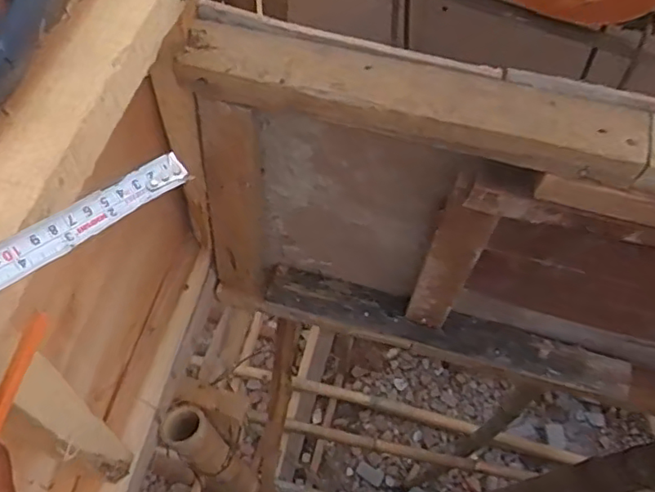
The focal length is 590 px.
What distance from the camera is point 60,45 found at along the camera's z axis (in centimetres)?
39.9

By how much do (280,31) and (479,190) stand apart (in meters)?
0.224

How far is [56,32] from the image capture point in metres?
0.405

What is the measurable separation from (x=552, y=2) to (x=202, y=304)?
619 millimetres

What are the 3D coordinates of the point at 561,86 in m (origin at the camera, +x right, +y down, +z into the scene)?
(0.192, -0.131, 0.485)

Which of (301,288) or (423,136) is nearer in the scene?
(423,136)

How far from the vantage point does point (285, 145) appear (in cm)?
65.1

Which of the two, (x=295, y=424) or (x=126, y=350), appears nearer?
(x=126, y=350)

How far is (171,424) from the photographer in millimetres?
822

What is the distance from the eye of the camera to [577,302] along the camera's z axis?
73.6 cm

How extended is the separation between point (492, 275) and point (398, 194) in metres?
0.169

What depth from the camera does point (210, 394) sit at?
2.839 ft

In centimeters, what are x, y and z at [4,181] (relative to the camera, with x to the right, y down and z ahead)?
(-18.8, -3.8, 34.3)

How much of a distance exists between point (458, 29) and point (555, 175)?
246mm

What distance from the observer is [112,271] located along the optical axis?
2.115ft

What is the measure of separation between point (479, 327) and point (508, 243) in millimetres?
209

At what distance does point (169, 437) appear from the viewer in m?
0.813

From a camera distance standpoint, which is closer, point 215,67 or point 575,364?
point 215,67

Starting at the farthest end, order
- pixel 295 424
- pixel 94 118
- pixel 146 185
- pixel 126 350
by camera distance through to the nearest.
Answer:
pixel 295 424 > pixel 126 350 > pixel 94 118 > pixel 146 185

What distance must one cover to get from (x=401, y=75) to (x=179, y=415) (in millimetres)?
579

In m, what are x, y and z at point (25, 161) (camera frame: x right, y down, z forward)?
(-0.179, -0.050, 0.351)

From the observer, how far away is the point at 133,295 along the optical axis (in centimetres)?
72.7

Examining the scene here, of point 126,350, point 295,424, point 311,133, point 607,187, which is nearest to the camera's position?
point 607,187
